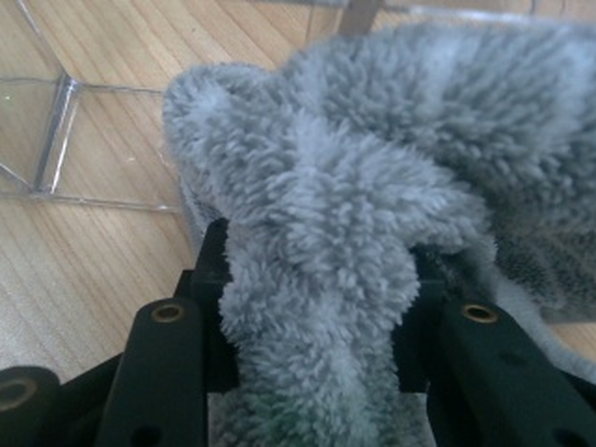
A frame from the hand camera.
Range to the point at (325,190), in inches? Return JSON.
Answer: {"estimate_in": 2.8}
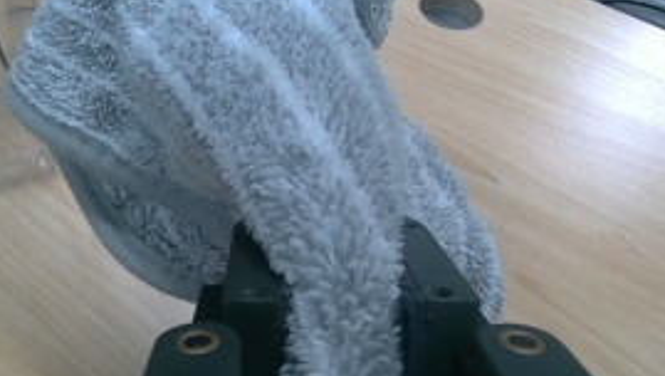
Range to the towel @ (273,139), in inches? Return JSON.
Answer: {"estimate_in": 3.5}
